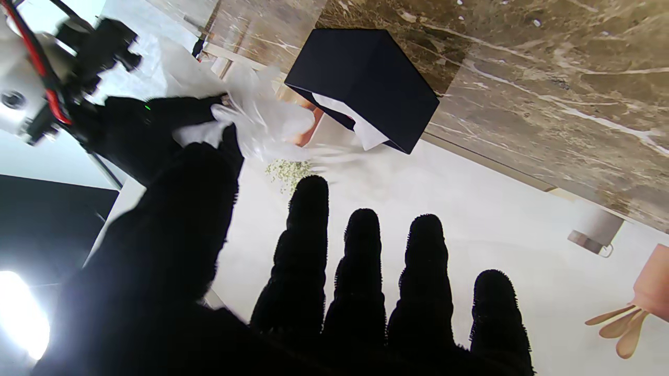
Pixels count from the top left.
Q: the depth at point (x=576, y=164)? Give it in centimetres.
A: That's 31.2 cm.
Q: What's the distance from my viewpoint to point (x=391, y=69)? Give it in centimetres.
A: 27.9 cm from the camera.
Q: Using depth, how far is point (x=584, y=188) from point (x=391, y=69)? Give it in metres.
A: About 0.308 m apart.
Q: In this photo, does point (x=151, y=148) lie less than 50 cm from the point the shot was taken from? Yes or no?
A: yes
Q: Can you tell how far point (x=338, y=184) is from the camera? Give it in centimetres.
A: Somewhere near 69.7 cm.
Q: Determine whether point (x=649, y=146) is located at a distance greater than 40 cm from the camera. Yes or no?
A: no
